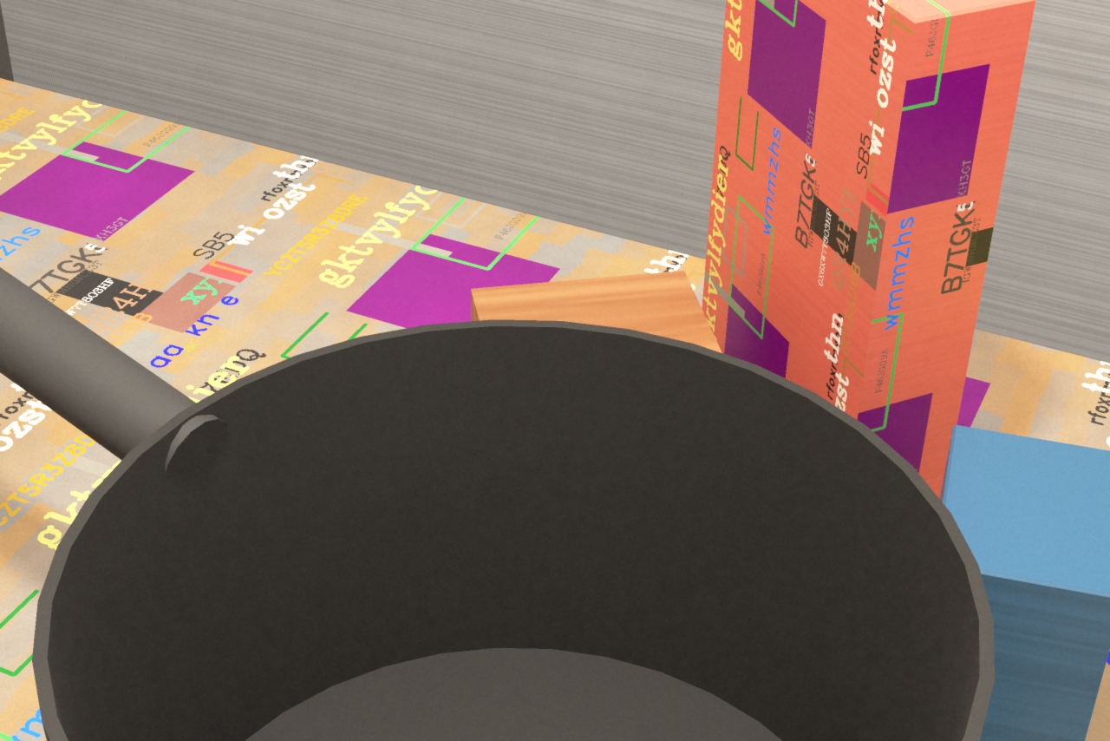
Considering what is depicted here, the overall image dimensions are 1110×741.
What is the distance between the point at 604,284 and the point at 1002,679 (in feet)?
0.60

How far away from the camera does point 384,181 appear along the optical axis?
2.460ft

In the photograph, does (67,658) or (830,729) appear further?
(830,729)

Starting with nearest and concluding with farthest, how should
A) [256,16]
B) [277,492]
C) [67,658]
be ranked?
[67,658]
[277,492]
[256,16]

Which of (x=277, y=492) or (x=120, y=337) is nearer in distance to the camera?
(x=277, y=492)

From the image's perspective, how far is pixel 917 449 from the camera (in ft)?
1.79

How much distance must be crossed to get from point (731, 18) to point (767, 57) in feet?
0.07

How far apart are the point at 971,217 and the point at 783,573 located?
0.381 ft

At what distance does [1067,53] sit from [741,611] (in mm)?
409

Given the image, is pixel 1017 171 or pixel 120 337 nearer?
pixel 120 337

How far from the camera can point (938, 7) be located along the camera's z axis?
0.46 meters

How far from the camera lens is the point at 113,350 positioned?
1.448 ft

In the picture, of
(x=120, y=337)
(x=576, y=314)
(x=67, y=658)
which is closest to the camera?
(x=67, y=658)

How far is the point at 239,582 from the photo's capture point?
464mm

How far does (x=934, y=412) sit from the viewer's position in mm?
541

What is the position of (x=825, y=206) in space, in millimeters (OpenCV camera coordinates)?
(78, -47, 517)

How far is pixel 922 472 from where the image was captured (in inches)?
21.81

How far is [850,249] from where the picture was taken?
509 millimetres

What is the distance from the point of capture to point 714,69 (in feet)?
2.86

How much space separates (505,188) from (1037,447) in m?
0.51

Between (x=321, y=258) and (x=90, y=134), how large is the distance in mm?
148

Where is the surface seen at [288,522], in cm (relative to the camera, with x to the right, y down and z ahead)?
(-7.0, 4.0, 46.8)

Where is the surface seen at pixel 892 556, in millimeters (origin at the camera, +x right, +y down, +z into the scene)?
(80, 44, 426)
